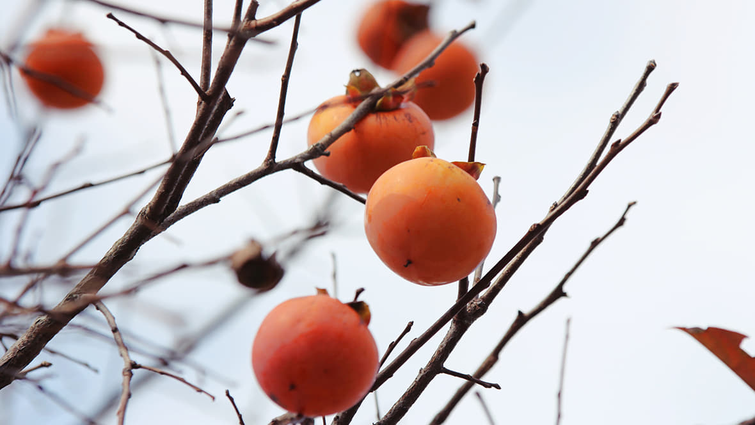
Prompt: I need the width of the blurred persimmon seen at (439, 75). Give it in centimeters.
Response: The blurred persimmon seen at (439, 75): about 6.8 cm.

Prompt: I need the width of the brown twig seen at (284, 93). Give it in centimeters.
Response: The brown twig seen at (284, 93): about 0.3 cm.

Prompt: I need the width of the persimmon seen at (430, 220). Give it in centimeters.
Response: The persimmon seen at (430, 220): about 6.8 cm.

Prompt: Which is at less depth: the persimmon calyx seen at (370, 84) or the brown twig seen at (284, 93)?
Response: Pretty sure it's the brown twig.

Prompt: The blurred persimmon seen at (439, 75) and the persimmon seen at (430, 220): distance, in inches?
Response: It comes to 9.2 in.

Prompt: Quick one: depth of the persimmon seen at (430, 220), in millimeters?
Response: The depth is 427 mm.

